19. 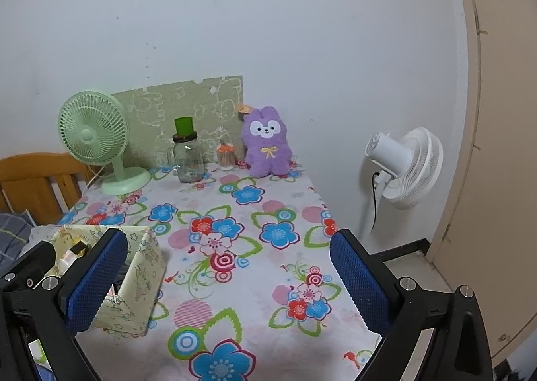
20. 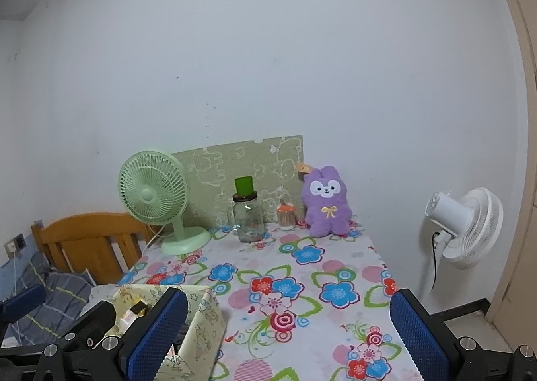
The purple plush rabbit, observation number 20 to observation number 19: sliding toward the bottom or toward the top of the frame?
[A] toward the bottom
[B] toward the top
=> B
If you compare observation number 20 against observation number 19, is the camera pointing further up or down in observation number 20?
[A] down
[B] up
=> B
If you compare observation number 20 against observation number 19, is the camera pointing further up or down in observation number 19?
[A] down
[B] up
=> A
